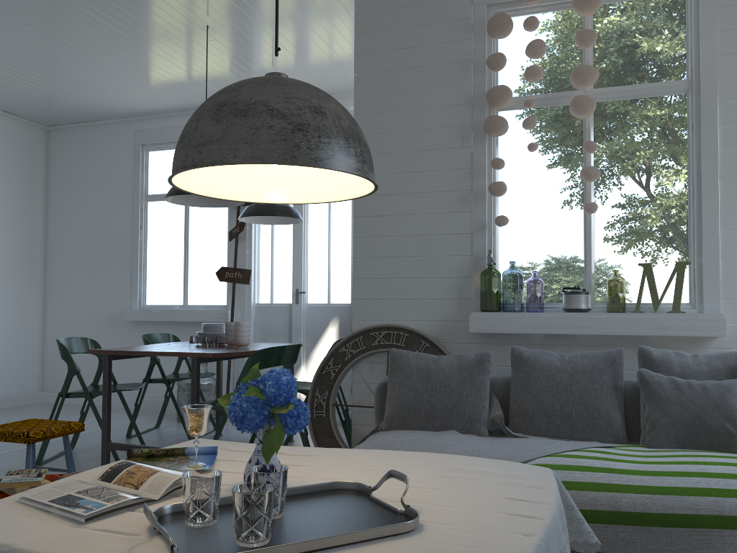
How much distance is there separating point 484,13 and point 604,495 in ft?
10.5

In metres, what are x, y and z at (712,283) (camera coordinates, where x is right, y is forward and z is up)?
(2.06, 3.82, 0.03)

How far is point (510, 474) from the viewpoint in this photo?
6.63ft

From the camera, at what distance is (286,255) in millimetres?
7429

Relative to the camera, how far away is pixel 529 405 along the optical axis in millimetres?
3580

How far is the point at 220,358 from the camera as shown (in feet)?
15.8

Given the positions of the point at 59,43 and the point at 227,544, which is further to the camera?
the point at 59,43

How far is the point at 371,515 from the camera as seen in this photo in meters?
1.59

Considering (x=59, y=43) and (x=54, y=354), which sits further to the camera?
(x=54, y=354)

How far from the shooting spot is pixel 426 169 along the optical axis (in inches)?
174

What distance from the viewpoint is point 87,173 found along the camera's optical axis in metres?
8.33

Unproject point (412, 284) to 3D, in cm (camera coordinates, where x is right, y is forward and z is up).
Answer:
(30, 443, 3)

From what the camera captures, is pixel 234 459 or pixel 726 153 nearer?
pixel 234 459

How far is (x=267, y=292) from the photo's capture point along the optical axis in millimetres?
7488

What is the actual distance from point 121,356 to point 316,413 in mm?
1632

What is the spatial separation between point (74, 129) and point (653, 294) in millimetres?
7529

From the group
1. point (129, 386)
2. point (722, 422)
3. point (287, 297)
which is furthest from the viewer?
point (287, 297)

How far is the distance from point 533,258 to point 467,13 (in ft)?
5.71

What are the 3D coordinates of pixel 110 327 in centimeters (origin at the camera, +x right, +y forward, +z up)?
(-328, 812, -50)

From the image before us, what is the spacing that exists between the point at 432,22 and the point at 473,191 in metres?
1.24

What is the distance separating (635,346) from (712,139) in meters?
1.33

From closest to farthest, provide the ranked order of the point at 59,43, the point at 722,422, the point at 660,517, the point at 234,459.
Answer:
the point at 234,459
the point at 660,517
the point at 722,422
the point at 59,43

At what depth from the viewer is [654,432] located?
3.26 metres
